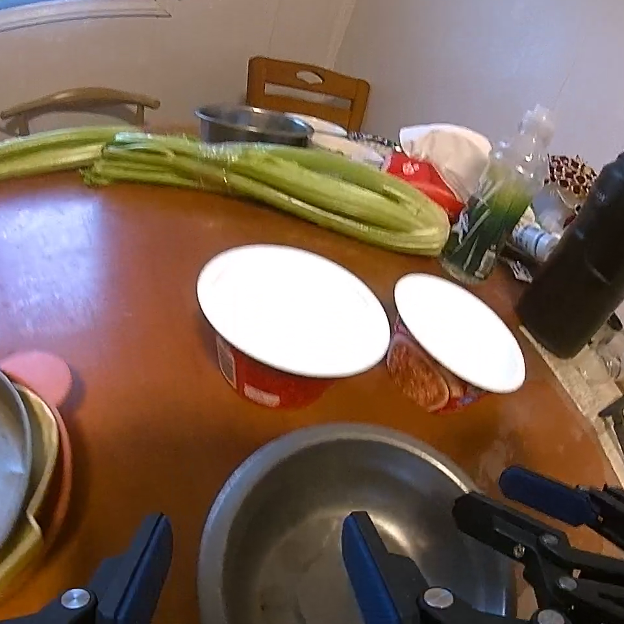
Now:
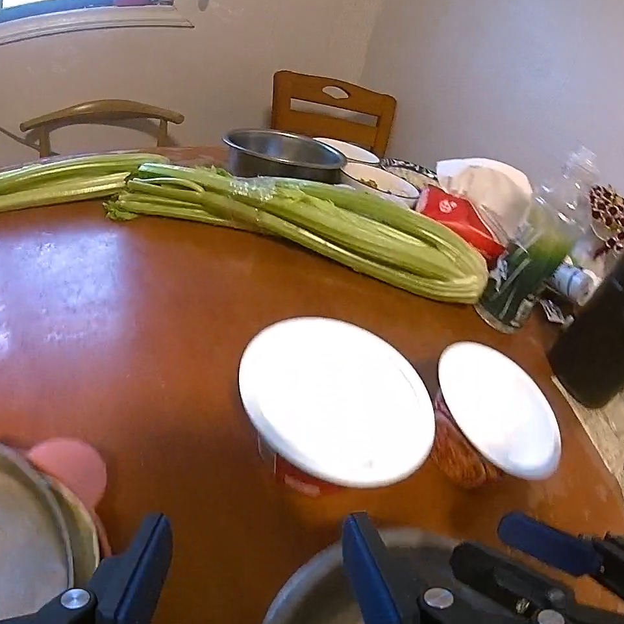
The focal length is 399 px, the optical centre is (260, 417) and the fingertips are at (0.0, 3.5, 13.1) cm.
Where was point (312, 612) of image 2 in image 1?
[270, 517]
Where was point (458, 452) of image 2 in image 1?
[419, 372]
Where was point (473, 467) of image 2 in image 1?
[436, 387]
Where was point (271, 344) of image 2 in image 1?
[231, 267]
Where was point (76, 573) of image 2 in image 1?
[32, 471]
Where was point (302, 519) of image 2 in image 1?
[264, 436]
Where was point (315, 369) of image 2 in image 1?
[272, 287]
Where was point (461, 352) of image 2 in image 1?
[419, 281]
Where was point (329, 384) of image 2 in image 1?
[285, 299]
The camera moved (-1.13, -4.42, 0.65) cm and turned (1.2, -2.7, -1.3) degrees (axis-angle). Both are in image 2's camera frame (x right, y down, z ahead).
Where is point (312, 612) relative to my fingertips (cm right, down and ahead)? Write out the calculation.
Match in image 1: (270, 517)
Lens distortion: too large to triangulate
Depth ≈ 16.5 cm
Right of the camera ≈ 2.3 cm
Down from the camera ≈ 8.8 cm
From the fingertips = (right, down, depth) − fingertips = (2.3, 8.8, 16.5) − (0.0, 3.5, 13.1) = (2.3, 5.3, 3.4) cm
Between the fingers? no
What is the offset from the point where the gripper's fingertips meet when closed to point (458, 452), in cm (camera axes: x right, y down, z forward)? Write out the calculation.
Match in image 1: (419, 372)
Lens distortion: too large to triangulate
Depth ≈ 23.2 cm
Right of the camera ≈ 12.6 cm
Down from the camera ≈ 2.2 cm
From the fingertips = (right, down, depth) − fingertips = (12.6, 2.2, 23.2) − (0.0, 3.5, 13.1) = (12.6, -1.3, 10.1) cm
Between the fingers? no
